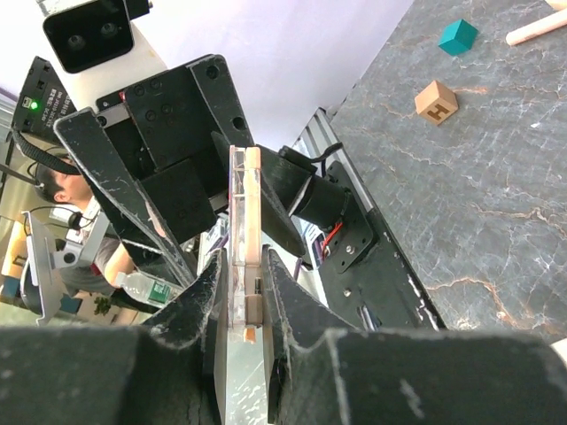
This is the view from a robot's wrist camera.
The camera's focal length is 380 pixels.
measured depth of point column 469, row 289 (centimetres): 32.7
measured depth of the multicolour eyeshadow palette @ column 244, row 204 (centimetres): 14.1
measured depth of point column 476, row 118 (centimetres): 39.8
